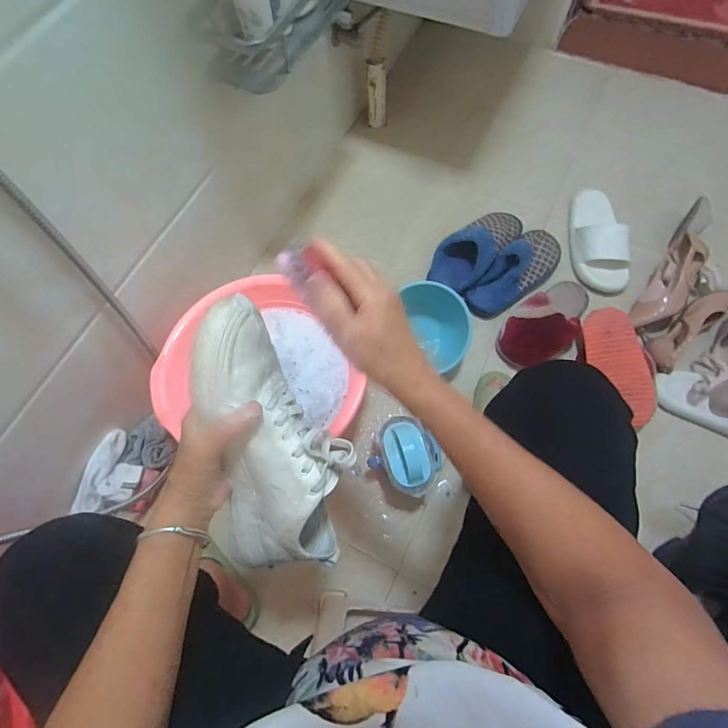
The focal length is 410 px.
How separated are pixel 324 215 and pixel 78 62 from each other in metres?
0.603

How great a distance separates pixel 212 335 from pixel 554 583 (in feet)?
1.030

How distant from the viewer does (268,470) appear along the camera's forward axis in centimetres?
35.4

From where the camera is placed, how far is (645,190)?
1066 mm

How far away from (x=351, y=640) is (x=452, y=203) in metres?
1.004

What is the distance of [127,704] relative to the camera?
0.274 meters

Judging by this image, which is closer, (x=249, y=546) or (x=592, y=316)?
(x=249, y=546)

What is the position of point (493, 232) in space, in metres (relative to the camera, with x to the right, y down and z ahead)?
(0.289, -0.294, 0.913)

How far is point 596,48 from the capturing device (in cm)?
138.4

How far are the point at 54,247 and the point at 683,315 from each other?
3.752ft

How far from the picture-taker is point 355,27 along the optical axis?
932 mm

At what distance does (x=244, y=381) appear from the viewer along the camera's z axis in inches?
13.15

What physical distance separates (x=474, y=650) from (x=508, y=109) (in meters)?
1.328

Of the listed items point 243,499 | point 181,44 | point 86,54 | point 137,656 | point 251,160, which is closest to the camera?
point 137,656

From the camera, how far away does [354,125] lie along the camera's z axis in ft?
3.849

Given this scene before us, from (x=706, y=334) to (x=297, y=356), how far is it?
867 mm

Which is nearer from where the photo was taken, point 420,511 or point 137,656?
point 137,656

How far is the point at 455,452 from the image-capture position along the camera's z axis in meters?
0.318

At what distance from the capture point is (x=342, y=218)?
41.13 inches

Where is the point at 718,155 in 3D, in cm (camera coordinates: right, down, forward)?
(86.9, -51.0, 99.8)

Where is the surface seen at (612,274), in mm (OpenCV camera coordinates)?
(569, -205, 932)

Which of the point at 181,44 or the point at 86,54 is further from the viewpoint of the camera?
the point at 181,44

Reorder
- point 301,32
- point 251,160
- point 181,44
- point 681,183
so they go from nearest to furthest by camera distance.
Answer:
point 181,44 → point 301,32 → point 251,160 → point 681,183
